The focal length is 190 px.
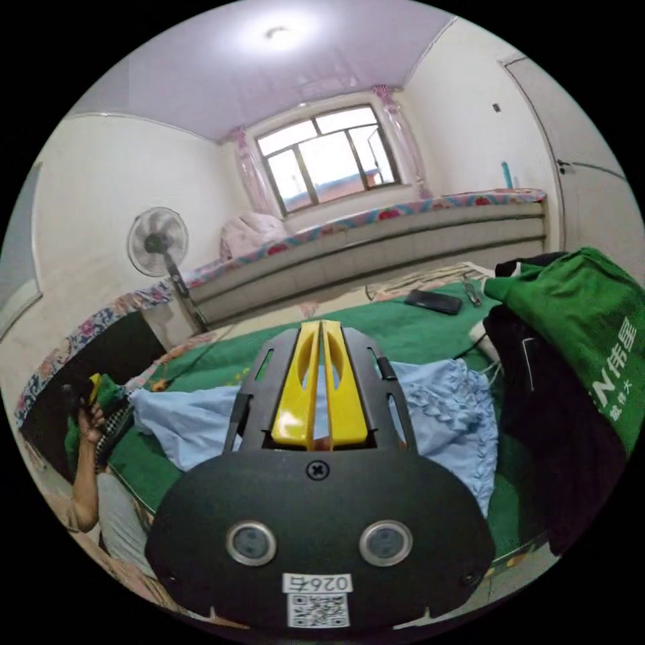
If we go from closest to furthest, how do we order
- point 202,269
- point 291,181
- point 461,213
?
point 461,213
point 202,269
point 291,181

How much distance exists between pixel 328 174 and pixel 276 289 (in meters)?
2.667

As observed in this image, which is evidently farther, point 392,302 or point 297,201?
point 297,201

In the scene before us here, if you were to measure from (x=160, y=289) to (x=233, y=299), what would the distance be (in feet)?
2.541

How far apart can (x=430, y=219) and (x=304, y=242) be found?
1.029m

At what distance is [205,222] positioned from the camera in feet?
7.022

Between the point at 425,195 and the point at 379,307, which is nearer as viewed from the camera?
the point at 379,307

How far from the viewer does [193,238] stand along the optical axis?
1939 millimetres

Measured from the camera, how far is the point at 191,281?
158.8cm

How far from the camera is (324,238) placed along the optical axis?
4.510 feet

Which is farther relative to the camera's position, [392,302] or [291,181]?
[291,181]

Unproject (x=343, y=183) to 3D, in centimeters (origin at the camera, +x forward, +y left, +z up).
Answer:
(279.8, -34.7, 254.7)

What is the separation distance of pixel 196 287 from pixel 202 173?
2069mm

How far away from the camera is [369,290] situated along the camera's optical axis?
957 millimetres

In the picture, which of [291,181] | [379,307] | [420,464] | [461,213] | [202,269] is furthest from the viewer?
[291,181]

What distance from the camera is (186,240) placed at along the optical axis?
1154 mm

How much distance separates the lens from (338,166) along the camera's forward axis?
8.646 ft

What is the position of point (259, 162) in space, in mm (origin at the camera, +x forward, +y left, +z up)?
(2514, 1173, 2918)

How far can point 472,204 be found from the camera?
1.075 meters

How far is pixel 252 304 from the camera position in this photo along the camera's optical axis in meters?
1.677

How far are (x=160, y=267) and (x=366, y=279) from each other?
1.704 m

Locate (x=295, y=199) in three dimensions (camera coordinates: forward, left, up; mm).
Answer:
(2979, 519, 2314)

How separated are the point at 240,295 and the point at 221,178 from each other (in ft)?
8.311
